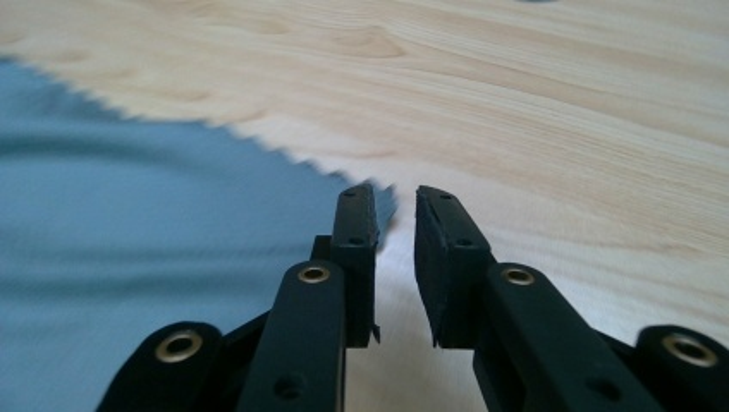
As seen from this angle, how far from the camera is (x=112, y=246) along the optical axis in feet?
0.47

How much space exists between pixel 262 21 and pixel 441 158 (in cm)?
13.5

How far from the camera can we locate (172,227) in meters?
0.15

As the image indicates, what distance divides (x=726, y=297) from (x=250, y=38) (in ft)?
0.76

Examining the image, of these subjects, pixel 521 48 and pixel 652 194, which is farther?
pixel 521 48

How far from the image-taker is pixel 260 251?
0.14 m

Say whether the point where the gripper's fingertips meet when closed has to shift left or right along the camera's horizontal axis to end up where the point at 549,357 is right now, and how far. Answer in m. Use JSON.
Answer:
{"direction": "right", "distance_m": 0.017}

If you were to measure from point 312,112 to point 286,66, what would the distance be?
37 mm

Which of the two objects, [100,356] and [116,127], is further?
[116,127]

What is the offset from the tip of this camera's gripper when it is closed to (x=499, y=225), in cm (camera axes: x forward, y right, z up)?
(2.6, 4.1, -0.1)

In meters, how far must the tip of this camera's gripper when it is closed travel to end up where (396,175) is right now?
0.04

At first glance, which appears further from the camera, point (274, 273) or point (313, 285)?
point (274, 273)

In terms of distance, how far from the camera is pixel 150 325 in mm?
127

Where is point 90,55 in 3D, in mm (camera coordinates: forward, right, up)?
(204, -151, 83)

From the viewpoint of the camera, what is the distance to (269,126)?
0.557 feet

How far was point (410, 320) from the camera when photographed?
0.404 feet

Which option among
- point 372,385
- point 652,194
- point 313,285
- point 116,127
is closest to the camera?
point 313,285

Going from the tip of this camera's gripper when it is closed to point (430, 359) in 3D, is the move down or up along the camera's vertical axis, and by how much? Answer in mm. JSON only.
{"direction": "down", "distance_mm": 42}

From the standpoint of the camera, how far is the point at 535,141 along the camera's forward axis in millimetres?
157

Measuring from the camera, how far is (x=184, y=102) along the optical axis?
0.18 metres

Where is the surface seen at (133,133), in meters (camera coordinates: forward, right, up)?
(0.173, -0.108, 0.034)

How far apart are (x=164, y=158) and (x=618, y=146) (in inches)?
7.61

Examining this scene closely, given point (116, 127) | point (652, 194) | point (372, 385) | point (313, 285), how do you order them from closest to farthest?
point (313, 285)
point (372, 385)
point (652, 194)
point (116, 127)

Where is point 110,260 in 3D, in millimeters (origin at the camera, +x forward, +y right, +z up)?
(141, -96, -21)

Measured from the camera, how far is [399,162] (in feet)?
0.51

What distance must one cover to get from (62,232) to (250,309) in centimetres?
9.1

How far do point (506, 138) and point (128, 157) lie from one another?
0.545ft
